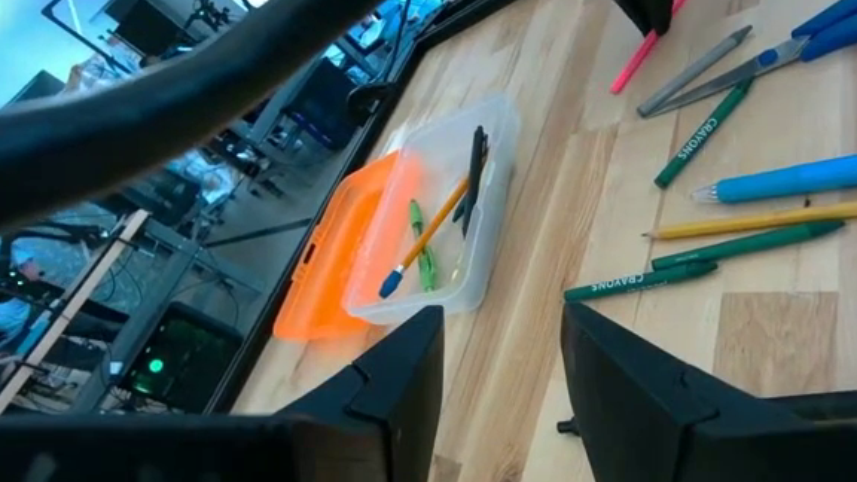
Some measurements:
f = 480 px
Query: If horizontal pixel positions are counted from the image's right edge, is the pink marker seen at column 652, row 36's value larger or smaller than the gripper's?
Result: smaller
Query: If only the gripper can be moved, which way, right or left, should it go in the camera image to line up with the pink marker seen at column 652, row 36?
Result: right
